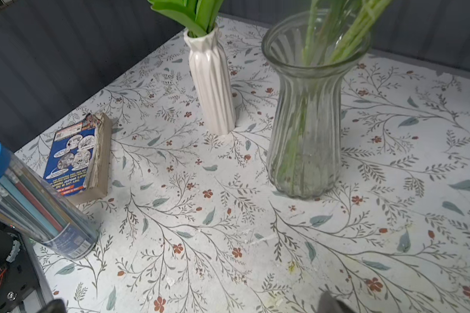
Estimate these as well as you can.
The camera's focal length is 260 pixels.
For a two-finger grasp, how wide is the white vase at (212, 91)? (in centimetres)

5.7 cm

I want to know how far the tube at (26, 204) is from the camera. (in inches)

12.0 in

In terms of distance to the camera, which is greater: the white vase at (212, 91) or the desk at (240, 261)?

The white vase

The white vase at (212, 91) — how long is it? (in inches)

6.9 in

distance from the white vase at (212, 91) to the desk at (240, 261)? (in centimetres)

24.7 cm

